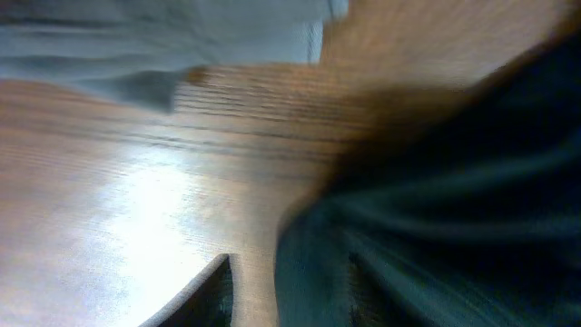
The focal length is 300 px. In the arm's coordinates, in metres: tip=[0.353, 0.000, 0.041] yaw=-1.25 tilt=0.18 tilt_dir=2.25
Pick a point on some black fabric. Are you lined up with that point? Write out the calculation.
Black fabric: at (434, 243)
Going straight down, the gripper lands at: (308, 182)
Offset right in the picture ≈ 0.059 m
Offset up in the picture ≈ -0.017 m
Picture right, in the arm's axes = (cos(yaw), sin(yaw)) = (cos(-1.25), sin(-1.25)) = (0.315, -0.949)
Picture up, in the arm's axes = (-sin(yaw), cos(yaw)) = (0.949, 0.315)
Move = offset right · picture right + offset up · picture up = 0.059 · (0.315, -0.949) + (-0.017) · (0.949, 0.315) = (0.002, -0.061) m
Target = tip + move = (0.353, 0.000) + (0.002, -0.061) = (0.355, -0.061) m
Length of the move = √(0.002² + (-0.061)²) = 0.061 m
Lined up (within 0.02 m)? 0.061 ≥ 0.02, so no
